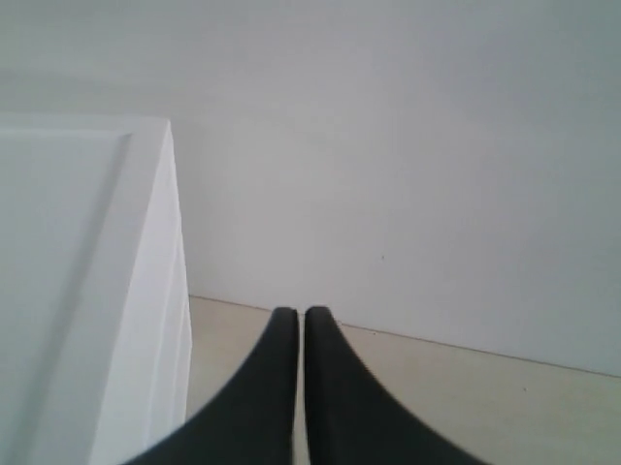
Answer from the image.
Which one is more in the foreground, the spot at pixel column 345, row 210 or the spot at pixel column 456, row 71?
The spot at pixel column 456, row 71.
From where this photo was taken, how far away is the spot at pixel column 204, row 445 (cm)?
About 6.2 cm.
Please identify which of the spot at pixel column 96, row 201 and the spot at pixel column 289, row 381 is nearest the camera.
The spot at pixel column 289, row 381.
In three-dimensional space, how far apart are the spot at pixel column 204, row 445 and the spot at pixel column 323, row 338 (cm)?
About 3.9 cm.
Relative to the camera, is the spot at pixel column 323, row 338 nearer than the spot at pixel column 460, row 208?
Yes.
What's the length of the vector from the spot at pixel column 96, row 201 to the spot at pixel column 456, row 71 (cm)?
About 21.9 cm.
What's the 3D distance the spot at pixel column 345, row 210 to the spot at pixel column 460, row 208 (cm)?
About 8.7 cm.
